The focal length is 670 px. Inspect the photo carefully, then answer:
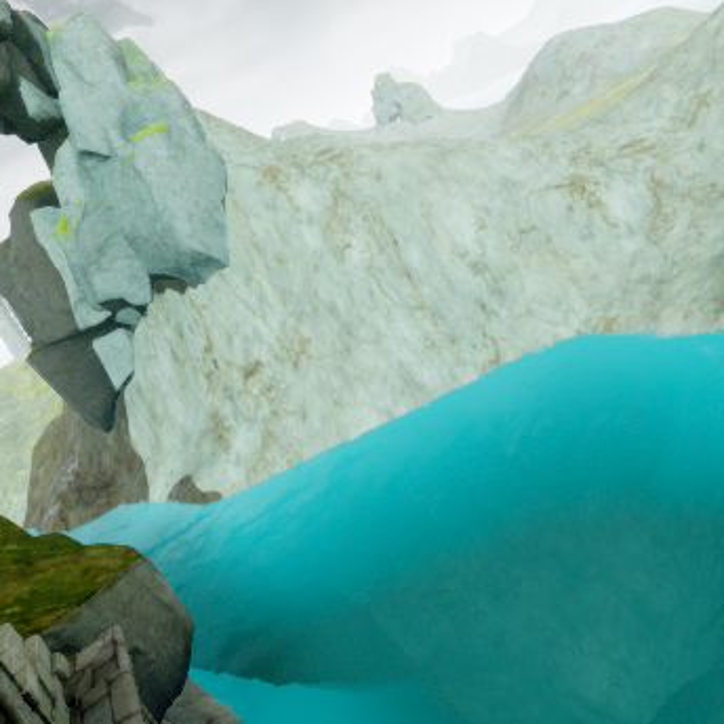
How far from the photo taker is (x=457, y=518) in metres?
24.4

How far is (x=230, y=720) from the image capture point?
1507 centimetres

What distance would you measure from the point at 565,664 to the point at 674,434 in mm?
7774

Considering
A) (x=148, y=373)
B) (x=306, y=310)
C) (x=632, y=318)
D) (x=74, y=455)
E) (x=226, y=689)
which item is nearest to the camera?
(x=226, y=689)

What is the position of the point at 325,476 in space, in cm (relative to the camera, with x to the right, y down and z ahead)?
(-149, 435, 2596)

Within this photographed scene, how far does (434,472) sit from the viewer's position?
989 inches

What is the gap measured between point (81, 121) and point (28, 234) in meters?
6.22

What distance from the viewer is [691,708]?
19.8 metres

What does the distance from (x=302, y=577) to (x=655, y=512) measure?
12234 mm

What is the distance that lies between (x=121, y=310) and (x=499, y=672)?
829 inches

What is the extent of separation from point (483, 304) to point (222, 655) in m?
16.3

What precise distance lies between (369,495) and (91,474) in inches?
624

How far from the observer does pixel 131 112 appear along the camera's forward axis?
27239 mm

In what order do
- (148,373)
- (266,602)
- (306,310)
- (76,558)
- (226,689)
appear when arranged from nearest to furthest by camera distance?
(76,558), (226,689), (266,602), (306,310), (148,373)

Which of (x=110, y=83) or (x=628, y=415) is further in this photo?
(x=110, y=83)

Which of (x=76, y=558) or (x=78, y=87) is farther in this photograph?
(x=78, y=87)

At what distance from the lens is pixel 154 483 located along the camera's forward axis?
30619 millimetres

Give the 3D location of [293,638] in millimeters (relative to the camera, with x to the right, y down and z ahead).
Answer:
(-2531, 9855, 24418)

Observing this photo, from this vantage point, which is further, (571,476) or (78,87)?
(78,87)

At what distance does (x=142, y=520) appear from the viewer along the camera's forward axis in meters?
30.2

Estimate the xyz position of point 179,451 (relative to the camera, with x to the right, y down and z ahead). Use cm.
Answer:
(-827, 398, 3001)

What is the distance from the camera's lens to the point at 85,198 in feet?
87.2

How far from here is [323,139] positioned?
29.3m
